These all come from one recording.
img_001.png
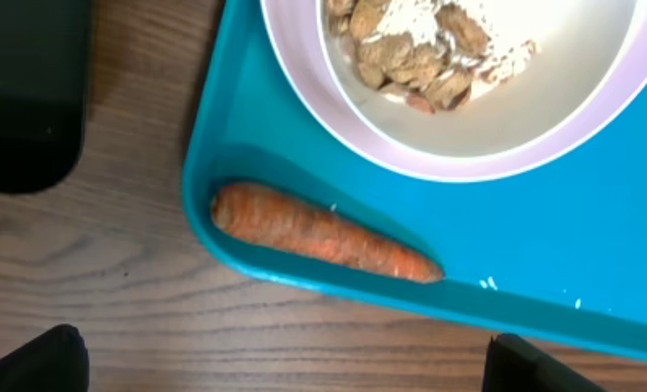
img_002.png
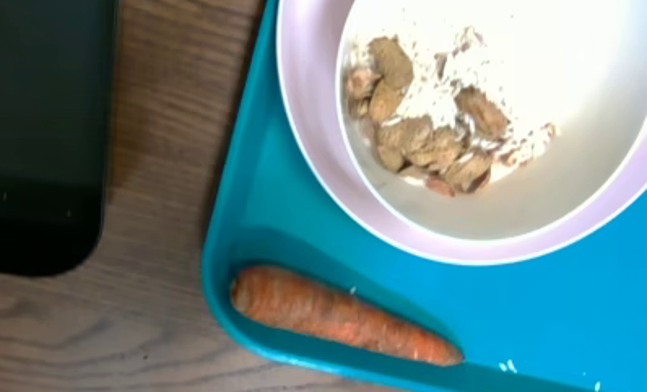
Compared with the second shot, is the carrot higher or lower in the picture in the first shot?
Higher.

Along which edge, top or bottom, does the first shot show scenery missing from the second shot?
Bottom.

